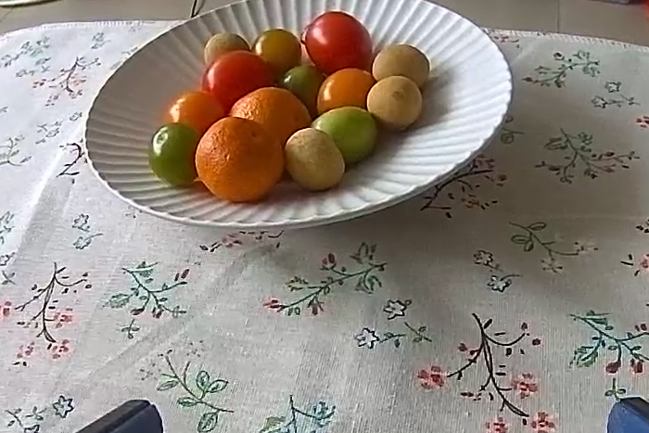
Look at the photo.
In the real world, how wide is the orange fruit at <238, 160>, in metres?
0.035 m
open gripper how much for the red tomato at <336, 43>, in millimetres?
34 mm
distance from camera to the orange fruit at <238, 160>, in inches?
10.6 in
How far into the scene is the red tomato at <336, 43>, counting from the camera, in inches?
13.5 in
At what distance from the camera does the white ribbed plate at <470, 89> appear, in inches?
12.7 in
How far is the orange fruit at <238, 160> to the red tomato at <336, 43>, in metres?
0.107 m
